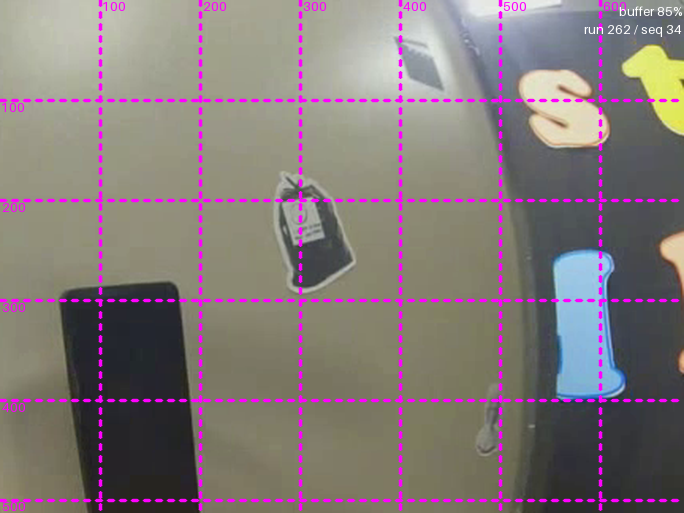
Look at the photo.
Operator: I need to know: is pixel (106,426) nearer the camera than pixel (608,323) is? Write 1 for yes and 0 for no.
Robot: 1
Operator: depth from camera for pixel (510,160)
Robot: I'd estimate 392 mm.
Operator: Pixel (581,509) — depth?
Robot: Looks like 787 mm.
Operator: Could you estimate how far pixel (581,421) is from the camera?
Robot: It's roughly 833 mm from the lens.
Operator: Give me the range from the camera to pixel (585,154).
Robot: Depth: 933 mm.
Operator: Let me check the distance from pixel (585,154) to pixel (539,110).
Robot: Best guess: 138 mm.
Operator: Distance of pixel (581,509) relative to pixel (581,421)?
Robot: Close to 184 mm.
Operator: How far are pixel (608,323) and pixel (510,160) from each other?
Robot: They're about 614 mm apart.
